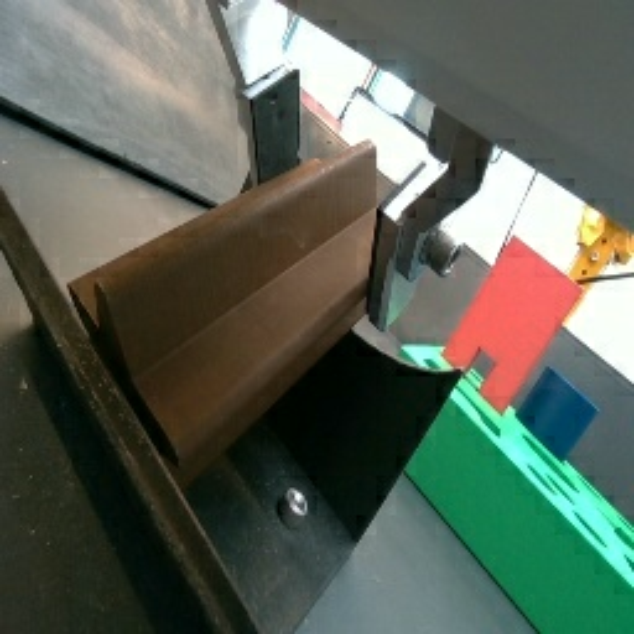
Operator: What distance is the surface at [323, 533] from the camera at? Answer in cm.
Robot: I'd say 14.8 cm.
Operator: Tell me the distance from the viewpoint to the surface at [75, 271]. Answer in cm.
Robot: Depth: 17.9 cm.
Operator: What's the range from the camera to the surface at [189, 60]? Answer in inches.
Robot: It's roughly 16.1 in from the lens.
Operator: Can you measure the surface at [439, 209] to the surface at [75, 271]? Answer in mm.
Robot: Estimated: 163 mm.
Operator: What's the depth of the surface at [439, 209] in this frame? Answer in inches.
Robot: Maybe 4.0 in.
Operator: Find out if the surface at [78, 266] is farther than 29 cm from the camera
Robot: Nope
